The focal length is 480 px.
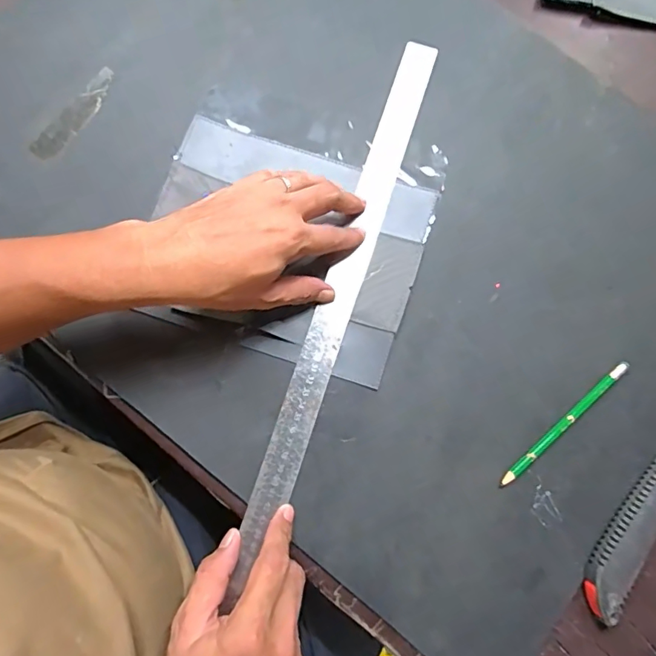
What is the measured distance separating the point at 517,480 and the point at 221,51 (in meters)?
0.44

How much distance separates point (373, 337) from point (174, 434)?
0.17 m

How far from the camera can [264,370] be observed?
0.38 meters

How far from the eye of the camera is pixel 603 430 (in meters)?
0.37

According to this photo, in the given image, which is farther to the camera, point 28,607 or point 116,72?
point 116,72

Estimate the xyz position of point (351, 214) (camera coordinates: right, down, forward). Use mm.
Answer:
(20, -95, 402)

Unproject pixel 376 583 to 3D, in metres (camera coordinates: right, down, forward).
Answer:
(0.035, 0.185, 0.348)

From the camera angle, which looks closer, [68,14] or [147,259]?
[147,259]

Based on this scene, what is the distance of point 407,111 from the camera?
1.393ft

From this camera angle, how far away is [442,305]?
0.39 metres

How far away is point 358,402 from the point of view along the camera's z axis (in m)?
0.37

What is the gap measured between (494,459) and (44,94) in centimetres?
48.7

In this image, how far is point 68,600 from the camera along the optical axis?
27.1cm

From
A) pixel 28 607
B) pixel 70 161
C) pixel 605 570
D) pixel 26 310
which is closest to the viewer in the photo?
pixel 28 607

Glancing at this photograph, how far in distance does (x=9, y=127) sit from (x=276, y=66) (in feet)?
0.78

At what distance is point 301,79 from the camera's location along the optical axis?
430mm

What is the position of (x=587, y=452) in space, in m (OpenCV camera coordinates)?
(0.200, 0.096, 0.371)

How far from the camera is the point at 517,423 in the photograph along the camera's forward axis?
0.38 metres

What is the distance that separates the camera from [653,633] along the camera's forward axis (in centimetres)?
35.3

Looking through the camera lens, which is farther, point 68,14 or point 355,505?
point 68,14

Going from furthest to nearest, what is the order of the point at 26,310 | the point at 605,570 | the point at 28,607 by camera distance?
the point at 605,570
the point at 26,310
the point at 28,607

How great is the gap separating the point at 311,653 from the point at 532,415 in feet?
0.97

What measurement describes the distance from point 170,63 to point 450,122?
254 mm
